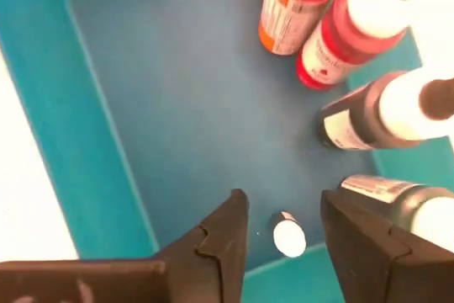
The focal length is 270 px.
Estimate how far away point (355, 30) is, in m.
0.115
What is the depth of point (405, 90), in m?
0.102
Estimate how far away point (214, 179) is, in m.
0.192
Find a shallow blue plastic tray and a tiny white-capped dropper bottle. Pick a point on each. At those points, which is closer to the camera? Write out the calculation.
Shallow blue plastic tray: at (39, 126), depth ~ 12.1 cm
Tiny white-capped dropper bottle: at (288, 234), depth ~ 15.7 cm
Compare the depths: 12.1 < 15.7
Closer: shallow blue plastic tray
